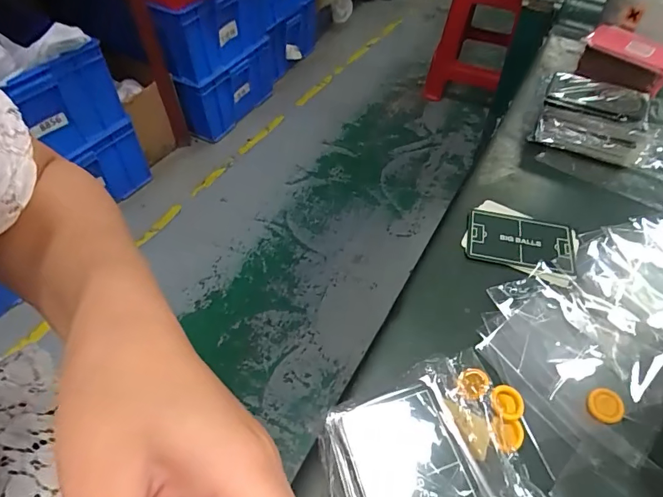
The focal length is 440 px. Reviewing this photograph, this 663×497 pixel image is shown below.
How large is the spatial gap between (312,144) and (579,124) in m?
1.32

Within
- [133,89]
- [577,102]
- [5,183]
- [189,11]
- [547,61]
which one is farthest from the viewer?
[133,89]

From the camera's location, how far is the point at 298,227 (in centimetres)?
139.2

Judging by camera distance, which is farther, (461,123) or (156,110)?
(461,123)

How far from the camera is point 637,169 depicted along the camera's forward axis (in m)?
0.39

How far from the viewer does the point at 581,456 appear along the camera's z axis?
0.24 meters

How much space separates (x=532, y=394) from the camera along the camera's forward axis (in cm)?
26.5

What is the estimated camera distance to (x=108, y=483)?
5.47 inches

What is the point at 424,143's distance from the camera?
1668mm

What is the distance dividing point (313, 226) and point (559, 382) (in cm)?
114.9

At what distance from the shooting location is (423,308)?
1.016 feet

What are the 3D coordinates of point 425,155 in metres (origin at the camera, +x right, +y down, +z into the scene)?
(0.358, -0.354, 1.630)

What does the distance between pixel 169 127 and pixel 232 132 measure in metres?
0.22

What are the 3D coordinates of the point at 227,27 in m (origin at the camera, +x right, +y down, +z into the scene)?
(-0.334, -0.717, 1.444)

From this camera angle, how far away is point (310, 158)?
5.203 ft

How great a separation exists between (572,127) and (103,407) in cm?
42.3

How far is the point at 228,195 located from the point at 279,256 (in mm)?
352

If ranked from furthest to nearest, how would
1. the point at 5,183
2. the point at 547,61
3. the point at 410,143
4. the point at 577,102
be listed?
the point at 410,143 > the point at 547,61 > the point at 577,102 > the point at 5,183

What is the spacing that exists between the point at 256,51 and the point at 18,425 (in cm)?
158.1

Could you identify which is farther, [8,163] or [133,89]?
[133,89]

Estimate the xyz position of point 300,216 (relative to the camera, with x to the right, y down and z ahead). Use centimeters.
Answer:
(-9.8, -10.4, 142.0)

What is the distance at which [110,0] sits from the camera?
127.3 centimetres

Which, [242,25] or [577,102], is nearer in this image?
[577,102]
